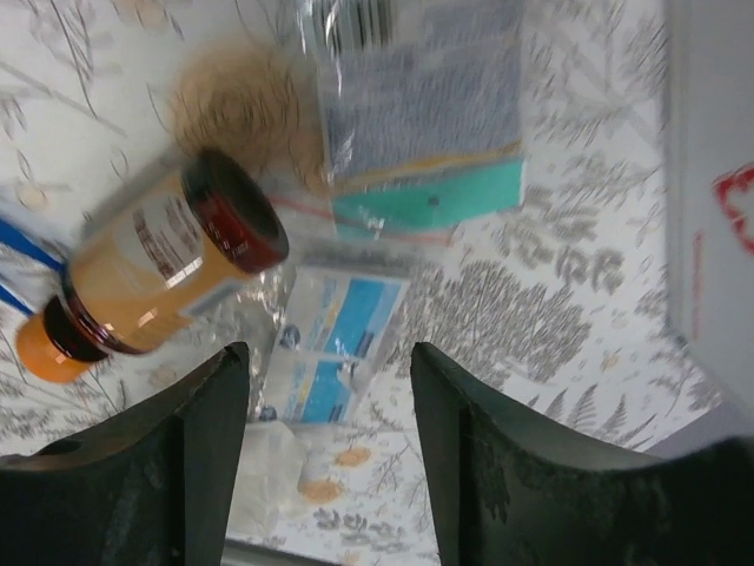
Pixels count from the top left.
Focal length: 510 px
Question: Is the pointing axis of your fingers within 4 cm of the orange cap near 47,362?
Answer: Nope

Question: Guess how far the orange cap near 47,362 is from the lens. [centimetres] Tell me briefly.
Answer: Measured from the camera, the orange cap near 47,362 is 17.7 cm away.

